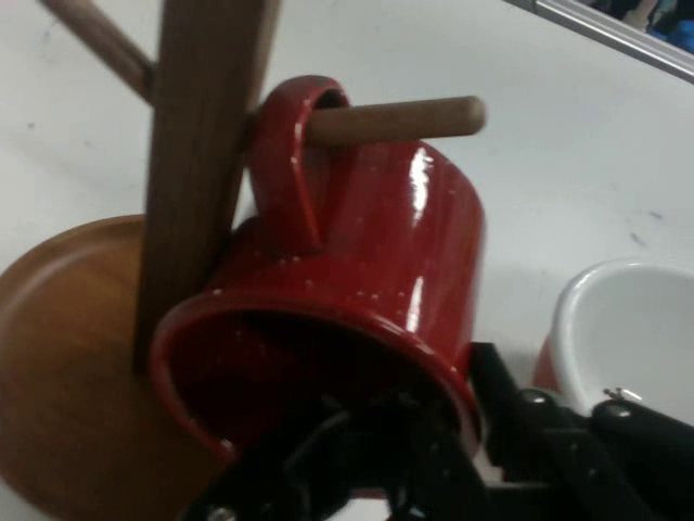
Prompt: Tell me: the spot at pixel (3, 185) or the spot at pixel (669, 87), which is nearer the camera? Answer in a sentence.
Response: The nearer one is the spot at pixel (3, 185).

Prompt: What distance is the spot at pixel (39, 445) from the camera at? Roughly is fine. Tell me briefly.
Response: Around 0.24 m.

Prompt: Identify whichever of the spot at pixel (634, 344) and the spot at pixel (486, 88) lies farther from the camera. Answer in a sentence.
Response: The spot at pixel (486, 88) is the farther one.

Prompt: Between the spot at pixel (579, 257) and the spot at pixel (634, 344), what's the distance? Roughly is fine. Answer in a sentence.
Response: It comes to 0.08 m.

Prompt: Compute the depth of the spot at pixel (579, 257) in camera coordinates. Roughly is fine. Tell me briefly.
Response: About 0.42 m from the camera.

Prompt: If you measured straight from the spot at pixel (3, 185) to the spot at pixel (39, 445) with a ruler, what would you get? Roughly is fine. Answer in a sentence.
Response: The distance is about 0.14 m.

Prompt: How far does the spot at pixel (531, 284) lie from the point of view of this shot? Roughly is fine. Tell me briefly.
Response: Depth: 0.39 m.

